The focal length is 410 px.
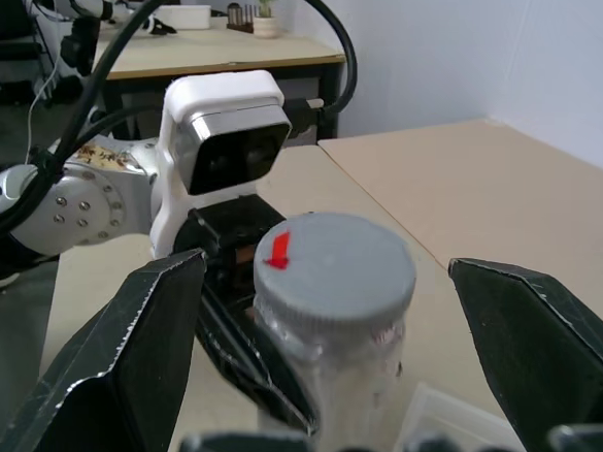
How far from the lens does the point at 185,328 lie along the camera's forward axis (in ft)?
0.28

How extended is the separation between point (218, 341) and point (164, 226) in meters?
0.08

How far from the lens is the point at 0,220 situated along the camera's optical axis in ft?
0.70

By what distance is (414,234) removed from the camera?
501 mm

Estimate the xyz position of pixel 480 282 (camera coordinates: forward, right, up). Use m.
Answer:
(0.090, 0.040, -0.012)

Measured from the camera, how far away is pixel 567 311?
0.07 m

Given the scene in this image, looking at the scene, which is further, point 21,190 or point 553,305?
point 21,190

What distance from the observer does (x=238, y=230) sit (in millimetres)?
178

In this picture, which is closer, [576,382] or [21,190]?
[576,382]

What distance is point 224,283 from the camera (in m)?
0.18

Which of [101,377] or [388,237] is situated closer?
[101,377]

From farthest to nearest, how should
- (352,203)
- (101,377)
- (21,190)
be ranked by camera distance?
(352,203)
(21,190)
(101,377)

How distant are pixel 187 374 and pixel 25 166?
205 mm

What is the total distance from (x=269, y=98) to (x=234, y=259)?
0.225ft

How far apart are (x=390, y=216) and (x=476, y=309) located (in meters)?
0.46

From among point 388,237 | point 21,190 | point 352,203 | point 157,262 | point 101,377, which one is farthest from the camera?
point 352,203

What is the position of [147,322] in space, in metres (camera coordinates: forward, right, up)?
(0.066, -0.025, -0.016)

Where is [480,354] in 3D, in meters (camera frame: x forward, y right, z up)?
(0.091, 0.040, -0.029)

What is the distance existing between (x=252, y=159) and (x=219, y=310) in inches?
2.53

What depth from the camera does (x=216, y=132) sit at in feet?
0.49

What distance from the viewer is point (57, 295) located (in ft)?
1.26

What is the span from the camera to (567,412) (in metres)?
0.07

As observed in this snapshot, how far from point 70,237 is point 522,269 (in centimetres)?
24.8
